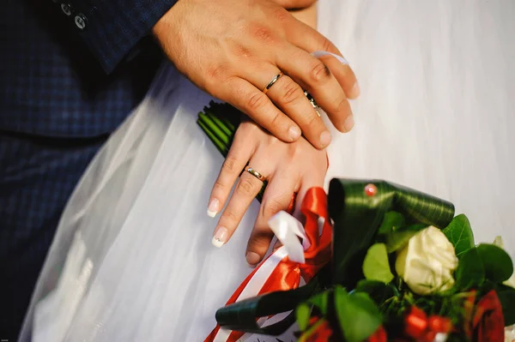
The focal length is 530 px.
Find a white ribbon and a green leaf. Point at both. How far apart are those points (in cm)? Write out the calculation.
White ribbon: at (290, 235), depth ≈ 49.2 cm
Green leaf: at (370, 219), depth ≈ 46.6 cm
Gap in the image plane ≈ 7.1 cm
Depth gap = 49.2 - 46.6 = 2.6 cm
Distance = √(gap in the image plane² + depth gap²) = √(7.1² + 2.6²) = 7.6 cm
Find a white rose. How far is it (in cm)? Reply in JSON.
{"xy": [427, 261], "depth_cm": 44.2}
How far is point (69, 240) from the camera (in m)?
0.73
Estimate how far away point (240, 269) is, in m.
0.65
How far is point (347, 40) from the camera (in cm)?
73.7
